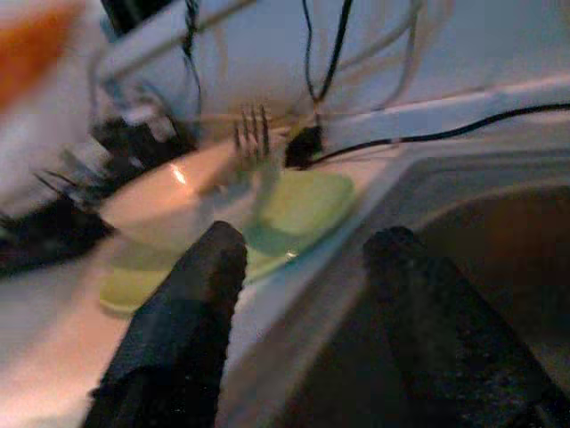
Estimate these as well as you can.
I'd like to know which is nearer the camera: point (378, 87) or the green plate located at (302, 204). Answer: green plate located at (302, 204)
How far into the scene is point (505, 109), counting from the camera? (Unit: cm) Round it. Answer: 32
Which one is closer to the lens, point (202, 127) or point (294, 128), in this image? Answer: point (294, 128)
Please identify which of point (388, 235) and point (119, 26) is nearest the camera. Answer: point (388, 235)
distance from camera to point (345, 245)? (Unit: cm) Round it. Answer: 26
Measure the green plate located at (302, 204) to point (294, 128), straight line. (Unit: cm) Round it. Answer: 17
